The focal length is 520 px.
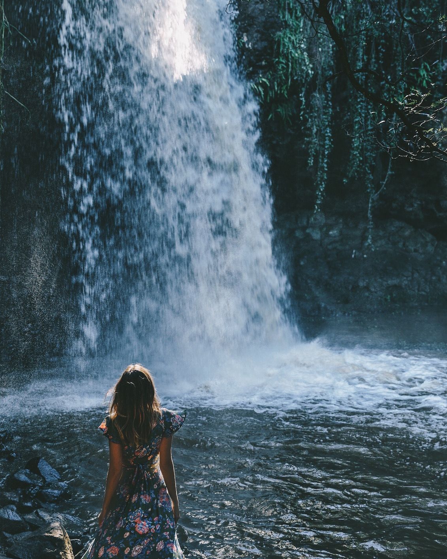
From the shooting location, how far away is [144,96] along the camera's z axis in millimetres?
11395

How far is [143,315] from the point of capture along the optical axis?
463 inches

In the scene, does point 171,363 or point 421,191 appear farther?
point 421,191

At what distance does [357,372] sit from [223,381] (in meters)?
2.20

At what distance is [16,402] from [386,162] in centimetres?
990

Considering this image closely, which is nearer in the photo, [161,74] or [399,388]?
[399,388]

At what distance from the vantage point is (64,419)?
6815mm

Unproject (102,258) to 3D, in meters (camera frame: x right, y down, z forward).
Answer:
(-2.80, -0.47, 12.14)

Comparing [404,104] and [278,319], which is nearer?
[404,104]

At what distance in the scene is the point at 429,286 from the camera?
1281 centimetres

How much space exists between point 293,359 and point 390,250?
5061 millimetres

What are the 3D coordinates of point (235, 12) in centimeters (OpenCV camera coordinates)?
(28, -612, 1218)

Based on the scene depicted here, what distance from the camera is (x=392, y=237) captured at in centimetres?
1314

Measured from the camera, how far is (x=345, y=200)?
13.4m

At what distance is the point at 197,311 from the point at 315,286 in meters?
3.70

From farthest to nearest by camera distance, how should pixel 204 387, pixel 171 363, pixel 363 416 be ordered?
pixel 171 363 > pixel 204 387 > pixel 363 416

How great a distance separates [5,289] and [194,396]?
5.67 metres

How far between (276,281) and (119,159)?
453 cm

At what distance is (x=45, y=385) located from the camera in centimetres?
901

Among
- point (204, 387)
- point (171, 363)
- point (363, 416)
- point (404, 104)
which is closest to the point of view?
point (404, 104)

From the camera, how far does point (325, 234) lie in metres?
13.5

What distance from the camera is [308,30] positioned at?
38.2 feet

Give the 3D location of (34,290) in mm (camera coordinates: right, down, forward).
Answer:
(-4162, 249, 11515)
